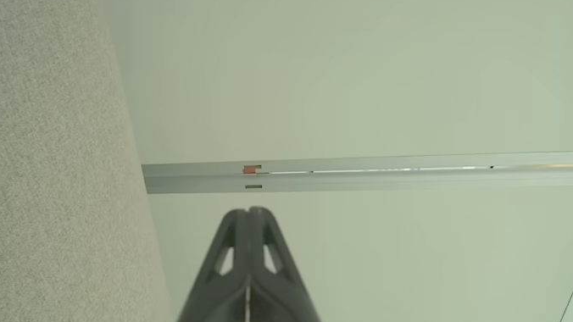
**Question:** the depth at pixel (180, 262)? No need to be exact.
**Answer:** 914 millimetres

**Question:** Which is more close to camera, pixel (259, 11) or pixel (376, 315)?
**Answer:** pixel (259, 11)

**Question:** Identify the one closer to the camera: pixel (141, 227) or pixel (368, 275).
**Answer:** pixel (141, 227)

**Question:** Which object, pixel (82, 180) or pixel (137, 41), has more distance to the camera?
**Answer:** pixel (137, 41)

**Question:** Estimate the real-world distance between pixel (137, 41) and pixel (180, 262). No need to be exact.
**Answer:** 492 millimetres

